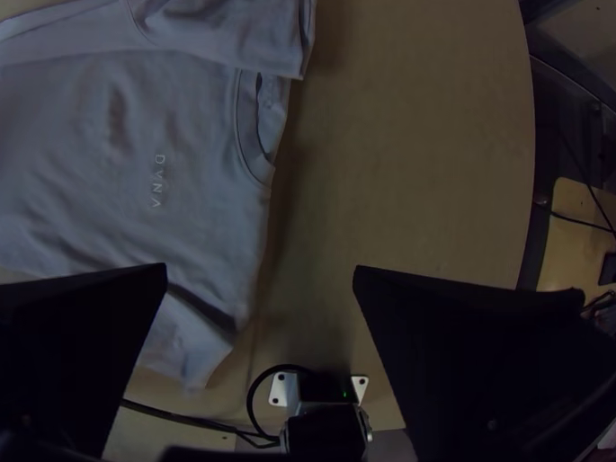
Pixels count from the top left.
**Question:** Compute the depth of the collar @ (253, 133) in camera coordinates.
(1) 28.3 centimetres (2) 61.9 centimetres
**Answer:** (1)

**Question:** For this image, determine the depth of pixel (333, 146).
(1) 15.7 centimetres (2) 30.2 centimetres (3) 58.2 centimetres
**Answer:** (2)

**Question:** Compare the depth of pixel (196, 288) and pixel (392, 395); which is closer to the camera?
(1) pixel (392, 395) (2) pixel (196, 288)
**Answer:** (2)

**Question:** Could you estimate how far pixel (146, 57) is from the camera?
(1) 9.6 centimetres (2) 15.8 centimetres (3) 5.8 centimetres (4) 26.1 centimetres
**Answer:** (4)

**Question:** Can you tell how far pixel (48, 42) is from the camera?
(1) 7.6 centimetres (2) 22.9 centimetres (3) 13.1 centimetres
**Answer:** (2)

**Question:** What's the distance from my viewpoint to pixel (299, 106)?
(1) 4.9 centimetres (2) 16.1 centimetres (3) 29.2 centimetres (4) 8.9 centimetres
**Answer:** (3)

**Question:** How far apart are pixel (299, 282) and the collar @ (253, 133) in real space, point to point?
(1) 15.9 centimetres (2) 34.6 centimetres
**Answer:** (1)

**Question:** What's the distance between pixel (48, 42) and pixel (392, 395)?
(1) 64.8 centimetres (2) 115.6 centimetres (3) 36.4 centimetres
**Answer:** (1)

